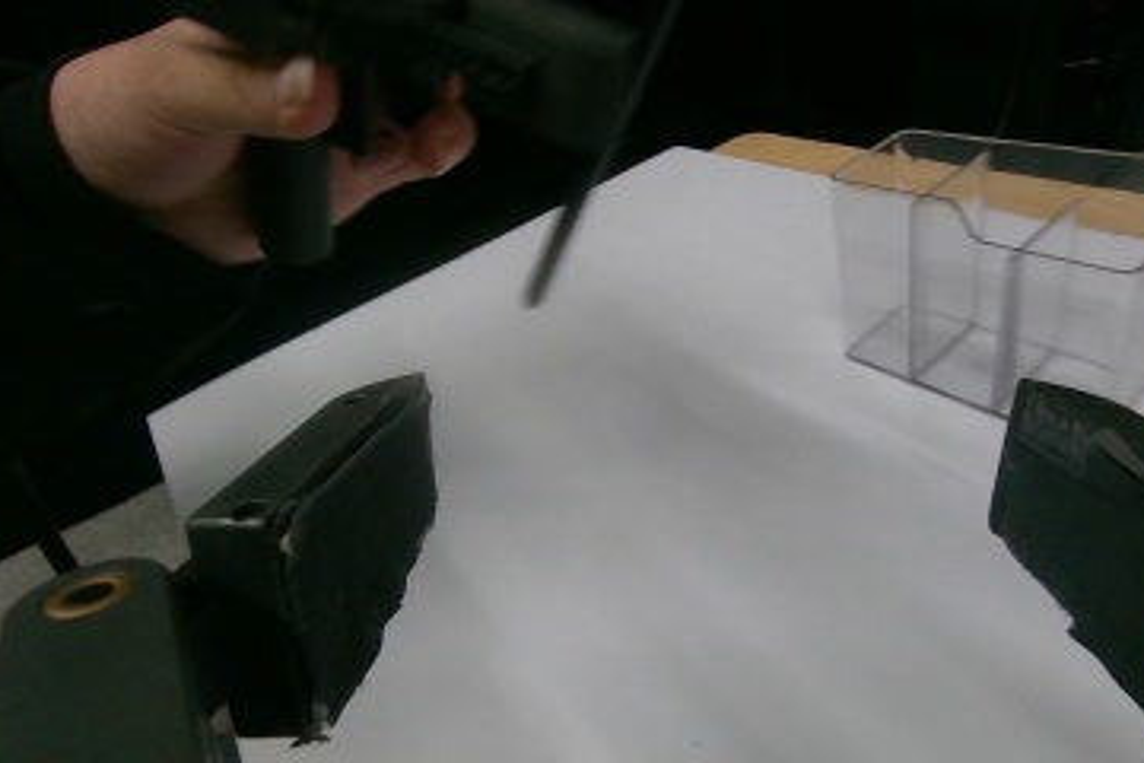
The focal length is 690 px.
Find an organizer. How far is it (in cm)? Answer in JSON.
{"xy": [1040, 294], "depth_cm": 25.8}
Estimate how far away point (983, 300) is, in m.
0.279
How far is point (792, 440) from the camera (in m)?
0.325
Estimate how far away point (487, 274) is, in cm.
54.3
